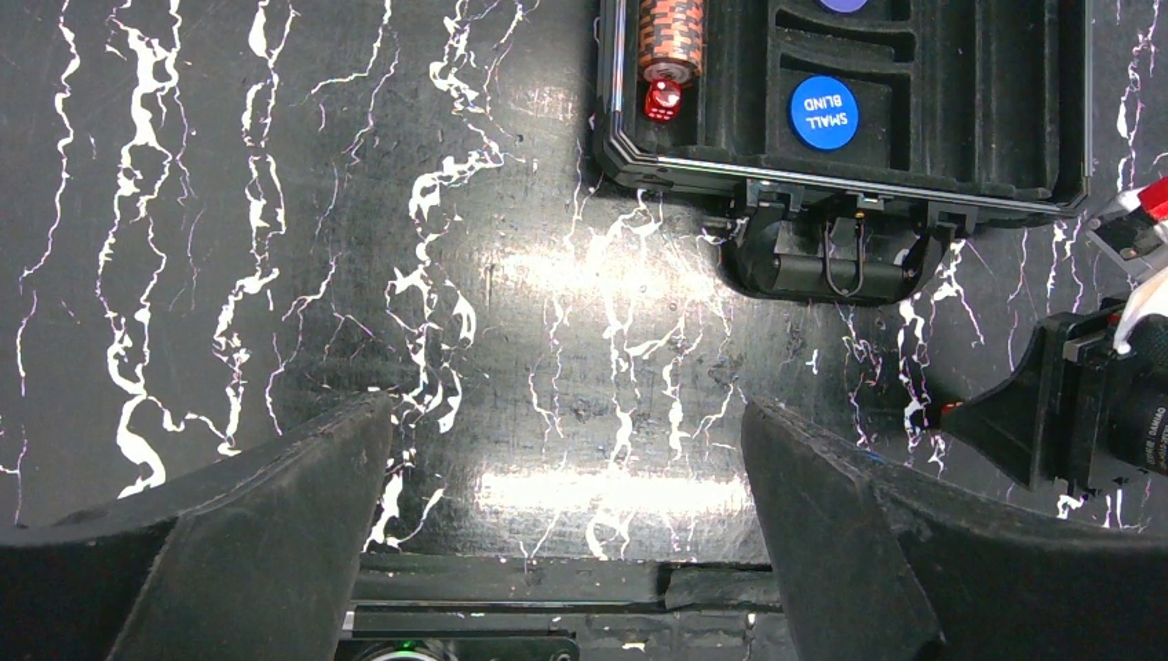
<question>The blue disc at (825, 110): how wide, in centimeters?</question>
<answer>4.9</answer>
<question>Need depth of the blue disc at (825, 110) from the camera. [centimeters]</question>
<answer>38.4</answer>
